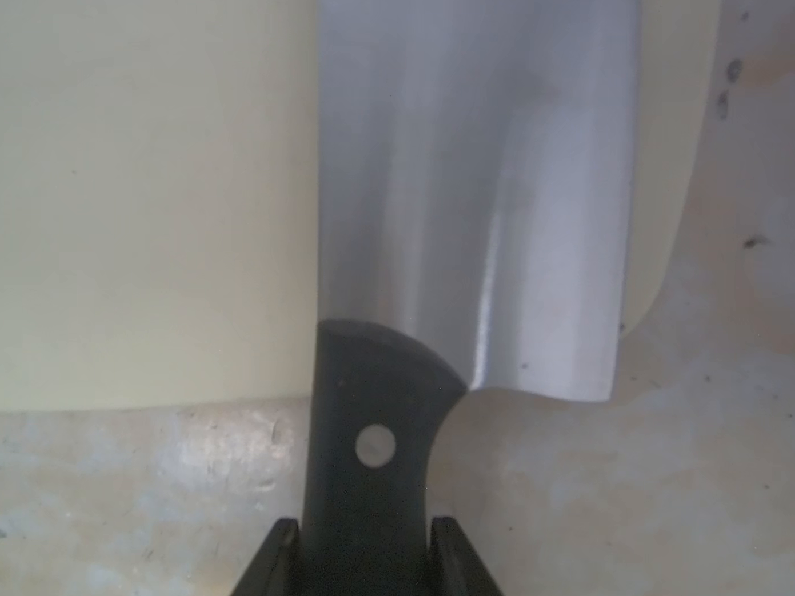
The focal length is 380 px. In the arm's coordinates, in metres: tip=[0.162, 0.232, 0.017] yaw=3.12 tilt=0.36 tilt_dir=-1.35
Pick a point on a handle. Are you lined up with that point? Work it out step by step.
Handle: at (368, 415)
Where the gripper would land: (367, 513)
Gap right in the picture: about 0.001 m
Gap up in the picture: about 0.030 m
Picture right, in the arm's axes = (cos(yaw), sin(yaw)) = (cos(3.12), sin(3.12)) = (-1.000, 0.022)
Picture up, in the arm's axes = (-sin(yaw), cos(yaw)) = (-0.022, -1.000)
Move = gap right * picture right + gap up * picture up = 0.001 * (-1.000, 0.022) + 0.030 * (-0.022, -1.000) = (-0.002, -0.030) m
Target = tip + move = (0.162, 0.232) + (-0.002, -0.030) = (0.160, 0.202) m
Length of the move = sqrt((-0.002)^2 + (-0.030)^2) = 0.030 m
Lined up (within 0.02 m)? 0.030 >= 0.02, so no
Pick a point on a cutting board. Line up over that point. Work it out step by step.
Cutting board: at (59, 179)
Where the gripper would land: (367, 513)
Gap right in the picture: about -0.076 m
Gap up in the picture: about 0.076 m
Picture right, in the arm's axes = (cos(yaw), sin(yaw)) = (cos(3.12), sin(3.12)) = (-1.000, 0.022)
Picture up, in the arm's axes = (-sin(yaw), cos(yaw)) = (-0.022, -1.000)
Move = gap right * picture right + gap up * picture up = -0.076 * (-1.000, 0.022) + 0.076 * (-0.022, -1.000) = (0.074, -0.078) m
Target = tip + move = (0.162, 0.232) + (0.074, -0.078) = (0.236, 0.154) m
Length of the move = sqrt(0.074^2 + (-0.078)^2) = 0.108 m
Lined up already (within 0.02 m)? 0.108 >= 0.02, so no
